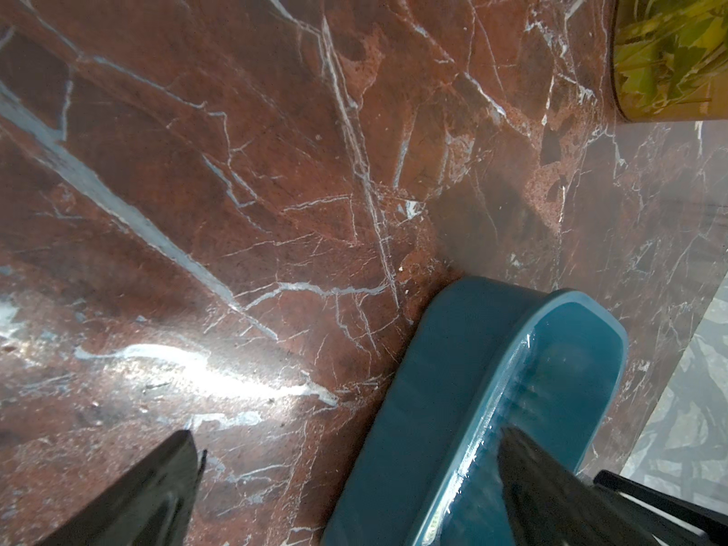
Q1. Depth to the spot at <466, 365>, please.
[A] 16 centimeters
[B] 7 centimeters
A1. A

Q2. For this image, determine the depth of the spot at <143, 123>.
[A] 10 centimeters
[B] 15 centimeters
A2. A

Q3. How far back from the lens is the spot at <294, 122>?
[A] 13 centimeters
[B] 9 centimeters
A3. A

Q4. Give me the depth of the spot at <398, 352>.
[A] 3 centimeters
[B] 20 centimeters
[C] 6 centimeters
[D] 11 centimeters
A4. B

Q5. Which one is deeper in the image, the spot at <608, 194> or the spot at <101, 348>?
[A] the spot at <608, 194>
[B] the spot at <101, 348>
A5. A

Q6. 6.6 centimeters: is the spot at <253, 155> farther than that from the camera?
[A] Yes
[B] No
A6. A

Q7. What is the direct line distance between the spot at <466, 365> and the spot at <294, 122>?
[A] 28 centimeters
[B] 39 centimeters
[C] 19 centimeters
[D] 14 centimeters
A7. D

Q8. Distance, the spot at <398, 352> to the spot at <101, 348>?
[A] 7 centimeters
[B] 15 centimeters
A8. B

